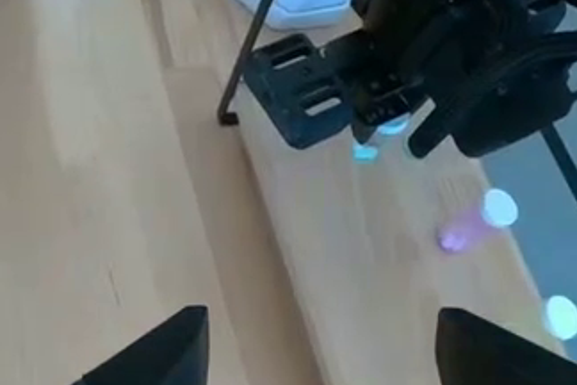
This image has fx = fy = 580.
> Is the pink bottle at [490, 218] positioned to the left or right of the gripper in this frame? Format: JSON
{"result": "right"}
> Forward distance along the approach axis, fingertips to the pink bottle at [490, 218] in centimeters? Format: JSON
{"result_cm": 27.1}
